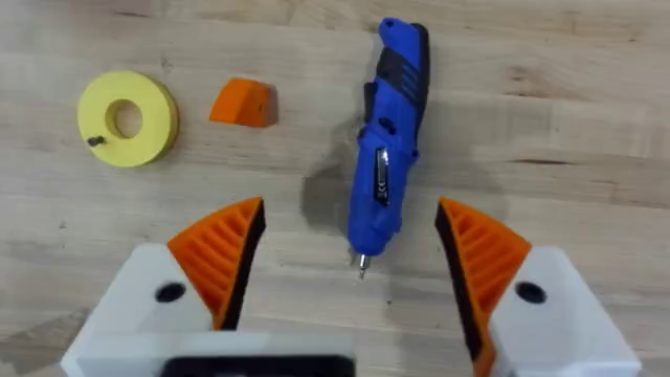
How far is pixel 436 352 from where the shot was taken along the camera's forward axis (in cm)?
38.7

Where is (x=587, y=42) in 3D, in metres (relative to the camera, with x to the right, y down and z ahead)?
(0.227, -0.129, 0.349)

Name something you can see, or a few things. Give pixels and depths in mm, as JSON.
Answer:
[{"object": "screwdriver", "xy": [389, 147], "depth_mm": 325}]

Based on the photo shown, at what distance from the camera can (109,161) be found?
14.26 inches

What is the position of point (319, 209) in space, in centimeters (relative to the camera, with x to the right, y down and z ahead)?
(-1.9, 2.7, 37.5)

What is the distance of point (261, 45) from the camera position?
36.0 centimetres

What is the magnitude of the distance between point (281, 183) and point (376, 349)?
0.194 meters

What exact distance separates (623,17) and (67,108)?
20.82 inches

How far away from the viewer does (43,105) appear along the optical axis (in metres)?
0.374

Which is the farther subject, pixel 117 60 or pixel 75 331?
pixel 75 331

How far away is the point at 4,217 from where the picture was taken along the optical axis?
0.388 metres

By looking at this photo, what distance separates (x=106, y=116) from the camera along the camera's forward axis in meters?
0.359

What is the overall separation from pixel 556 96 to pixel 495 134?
0.211 feet

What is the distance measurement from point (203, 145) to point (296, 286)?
0.167 m

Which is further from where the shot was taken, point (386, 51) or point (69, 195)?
point (69, 195)

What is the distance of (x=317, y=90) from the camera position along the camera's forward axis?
363 millimetres

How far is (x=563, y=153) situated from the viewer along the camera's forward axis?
36.1 centimetres

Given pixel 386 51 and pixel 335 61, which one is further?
pixel 335 61
